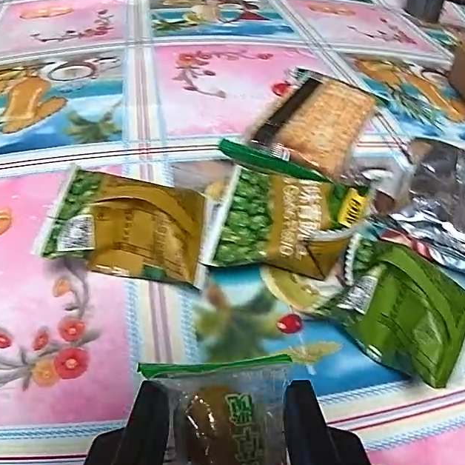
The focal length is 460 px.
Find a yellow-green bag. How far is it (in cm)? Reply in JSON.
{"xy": [129, 235], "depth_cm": 16.8}
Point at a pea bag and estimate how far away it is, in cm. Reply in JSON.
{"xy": [280, 224], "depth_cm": 16.8}
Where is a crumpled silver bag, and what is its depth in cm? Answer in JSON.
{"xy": [458, 206], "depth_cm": 18.3}
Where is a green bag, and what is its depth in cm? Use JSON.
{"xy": [406, 317], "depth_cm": 14.4}
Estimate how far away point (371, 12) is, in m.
0.43
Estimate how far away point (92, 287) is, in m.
0.17
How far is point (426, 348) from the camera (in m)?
0.14
